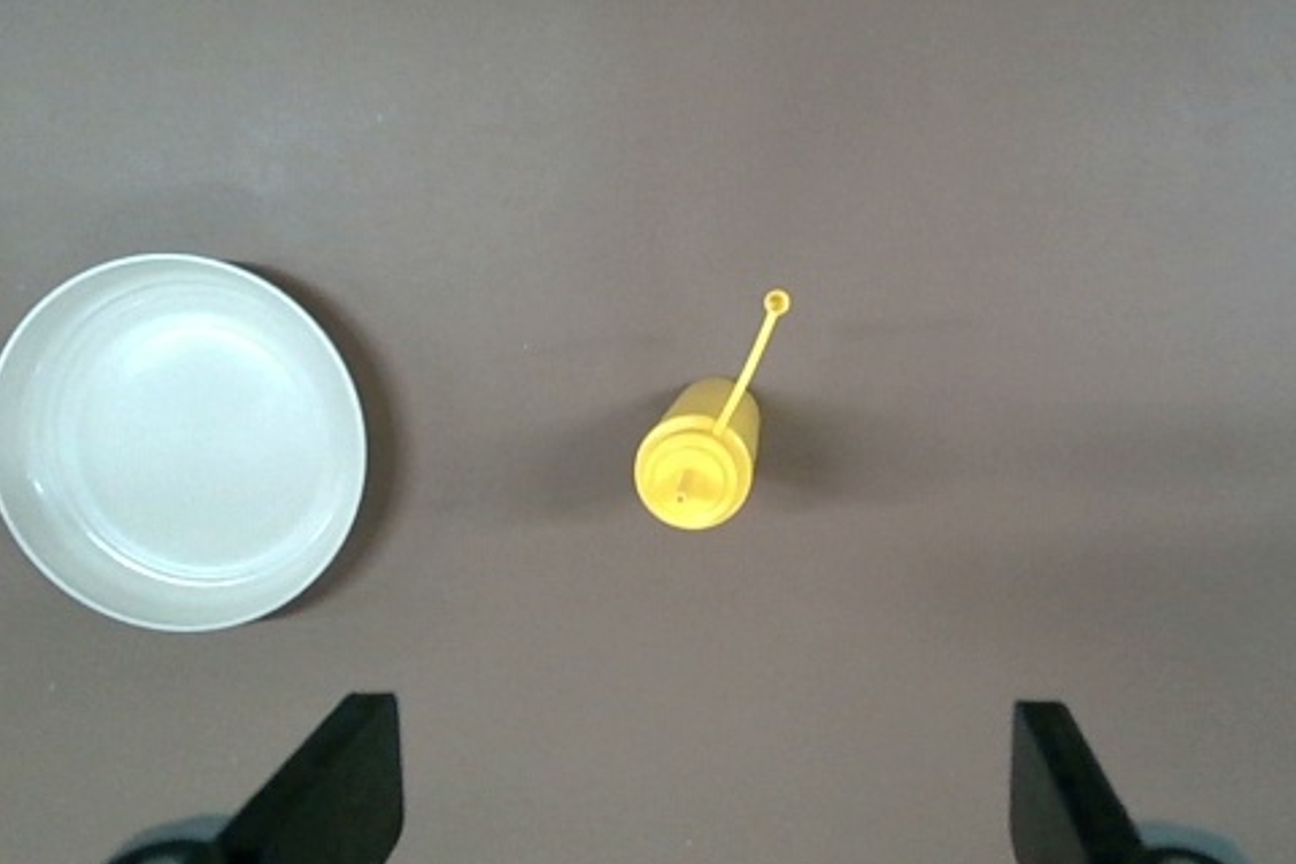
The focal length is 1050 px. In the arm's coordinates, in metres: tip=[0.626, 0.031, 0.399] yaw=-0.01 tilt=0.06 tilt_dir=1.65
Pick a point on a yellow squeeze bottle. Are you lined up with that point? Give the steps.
Yellow squeeze bottle: at (697, 454)
Spot straight below the gripper: (757, 442)
Offset right in the image ≈ -0.022 m
Offset up in the image ≈ 0.004 m
Image right, in the arm's axes = (cos(yaw), sin(yaw)) = (cos(-0.01), sin(-0.01)) = (1.000, -0.010)
Image up, in the arm's axes = (-sin(yaw), cos(yaw)) = (0.010, 1.000)
Move = offset right × image right + offset up × image up = -0.022 × (1.000, -0.010) + 0.004 × (0.010, 1.000) = (-0.022, 0.004) m
Target = tip + move = (0.626, 0.031) + (-0.022, 0.004) = (0.604, 0.035) m
Length of the move = √((-0.022)² + 0.004²) = 0.022 m
Lined up (within 0.02 m)? 0.022 ≥ 0.02, so no
